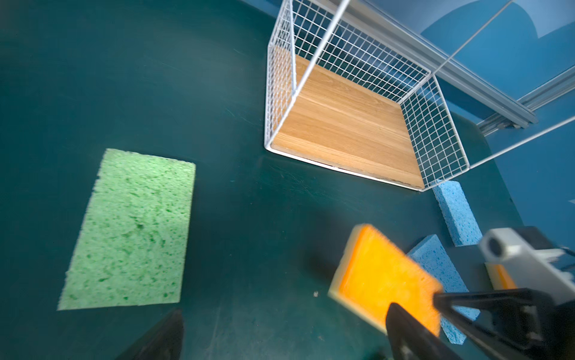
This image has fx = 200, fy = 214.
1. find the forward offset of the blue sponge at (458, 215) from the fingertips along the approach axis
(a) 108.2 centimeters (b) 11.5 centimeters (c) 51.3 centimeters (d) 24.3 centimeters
(d)
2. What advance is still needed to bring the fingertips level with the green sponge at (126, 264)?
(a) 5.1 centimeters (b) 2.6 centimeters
(a)
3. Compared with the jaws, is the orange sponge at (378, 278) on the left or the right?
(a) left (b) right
(b)
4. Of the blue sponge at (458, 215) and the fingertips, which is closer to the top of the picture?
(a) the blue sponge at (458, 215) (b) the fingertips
(a)
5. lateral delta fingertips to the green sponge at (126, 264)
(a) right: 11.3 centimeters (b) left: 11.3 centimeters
(b)
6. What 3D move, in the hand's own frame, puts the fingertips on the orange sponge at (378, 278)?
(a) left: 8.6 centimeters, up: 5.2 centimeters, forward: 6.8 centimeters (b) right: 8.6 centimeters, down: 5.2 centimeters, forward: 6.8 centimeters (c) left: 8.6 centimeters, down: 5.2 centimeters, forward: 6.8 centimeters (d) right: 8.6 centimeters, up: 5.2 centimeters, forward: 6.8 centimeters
(b)
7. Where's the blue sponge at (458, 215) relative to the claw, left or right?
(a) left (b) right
(b)
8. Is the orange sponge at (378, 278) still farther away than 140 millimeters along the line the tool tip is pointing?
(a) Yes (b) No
(b)
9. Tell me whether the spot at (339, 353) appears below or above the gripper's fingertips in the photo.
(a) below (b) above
(a)
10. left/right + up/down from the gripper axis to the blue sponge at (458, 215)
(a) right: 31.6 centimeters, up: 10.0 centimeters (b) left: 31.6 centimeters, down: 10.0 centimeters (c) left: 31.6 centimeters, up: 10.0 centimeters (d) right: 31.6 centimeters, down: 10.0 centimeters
(d)
